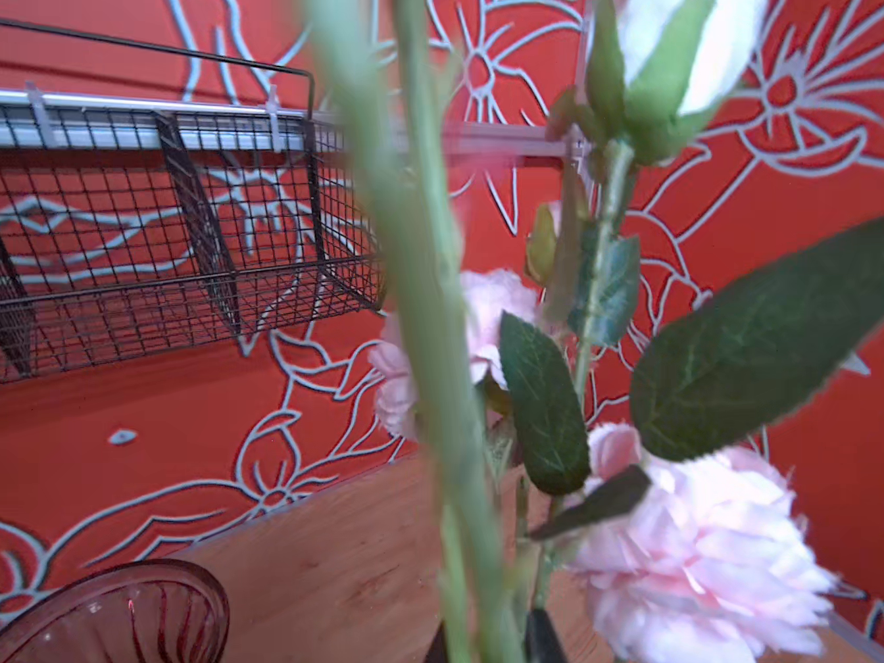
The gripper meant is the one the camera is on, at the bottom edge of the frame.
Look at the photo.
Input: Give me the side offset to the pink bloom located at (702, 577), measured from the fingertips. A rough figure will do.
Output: Right by 53 mm.
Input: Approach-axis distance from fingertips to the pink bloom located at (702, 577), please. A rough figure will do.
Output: 15 mm.
